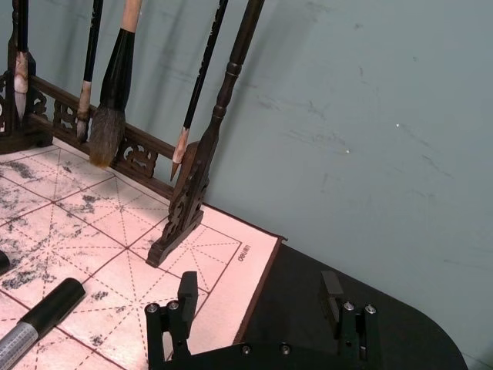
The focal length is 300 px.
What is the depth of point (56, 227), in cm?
30.0
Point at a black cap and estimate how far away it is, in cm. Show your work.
Position in the image: (58, 304)
Endpoints: (46, 297), (64, 317)
Span in the image = √((64 − 46)² + (317 − 297)²) = 27 px
True span ≈ 2.1 cm
Distance from the camera = focal length × true span / span in the image = 300 × 2.1 / 27 = 23.3 cm
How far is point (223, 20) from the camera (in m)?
0.360
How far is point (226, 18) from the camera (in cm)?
35.8
